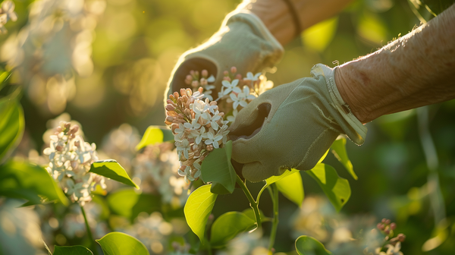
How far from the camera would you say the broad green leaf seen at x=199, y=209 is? The depth is 18.6 inches.
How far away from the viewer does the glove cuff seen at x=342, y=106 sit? Looks like 19.1 inches.
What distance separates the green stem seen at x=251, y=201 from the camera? The green stem seen at x=251, y=201 sits about 18.7 inches away.
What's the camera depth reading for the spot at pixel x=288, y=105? The camera is 19.0 inches from the spot at pixel x=288, y=105.
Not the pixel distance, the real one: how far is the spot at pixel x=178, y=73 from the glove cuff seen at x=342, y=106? Just about 8.6 inches.
